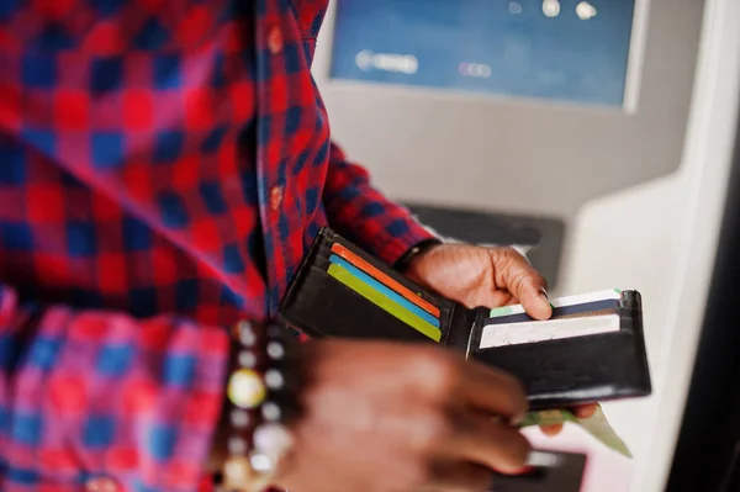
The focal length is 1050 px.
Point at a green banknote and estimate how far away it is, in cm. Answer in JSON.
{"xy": [585, 423], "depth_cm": 59.9}
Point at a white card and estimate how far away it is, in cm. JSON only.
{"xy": [546, 331], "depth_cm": 63.3}
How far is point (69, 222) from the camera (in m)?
0.509
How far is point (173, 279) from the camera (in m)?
0.544
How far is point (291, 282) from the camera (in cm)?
61.7
